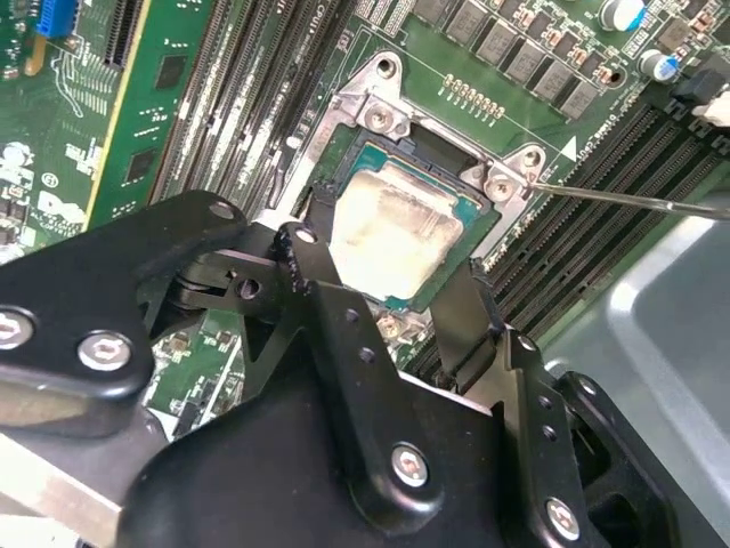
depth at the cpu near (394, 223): 15.4 centimeters
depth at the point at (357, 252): 16.0 centimeters
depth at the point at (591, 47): 13.0 centimeters
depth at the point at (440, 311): 14.7 centimeters
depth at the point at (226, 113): 14.0 centimeters
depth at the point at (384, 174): 14.6 centimeters
